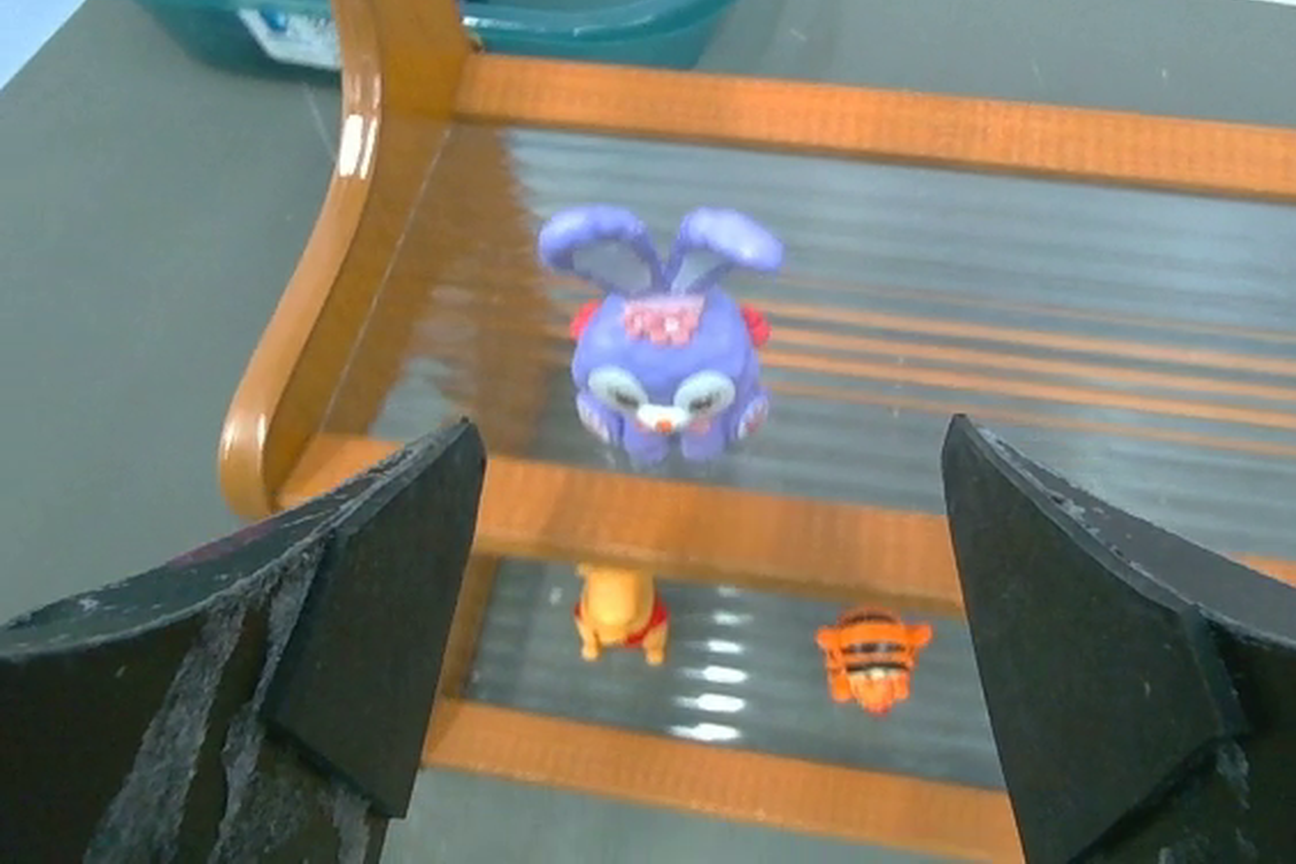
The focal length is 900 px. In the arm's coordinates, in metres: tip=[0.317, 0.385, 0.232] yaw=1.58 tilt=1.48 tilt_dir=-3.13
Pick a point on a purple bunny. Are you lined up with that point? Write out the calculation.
Purple bunny: pixel (667, 368)
Where the gripper would land if lowered straight down: (728, 555)
Gap right in the picture ~ -0.010 m
Gap up in the picture ~ 0.021 m
Picture right, in the arm's axes = (cos(yaw), sin(yaw)) = (cos(1.58), sin(1.58)) = (-0.009, 1.000)
Picture up, in the arm's axes = (-sin(yaw), cos(yaw)) = (-1.000, -0.009)
Move = gap right * picture right + gap up * picture up = -0.010 * (-0.009, 1.000) + 0.021 * (-1.000, -0.009) = (-0.021, -0.010) m
New position = tip + move = (0.317, 0.385) + (-0.021, -0.010) = (0.296, 0.375) m
Length of the move = sqrt((-0.021)**2 + (-0.010)**2) = 0.023 m
Lined up (within 0.02 m)? 0.023 >= 0.02, so no
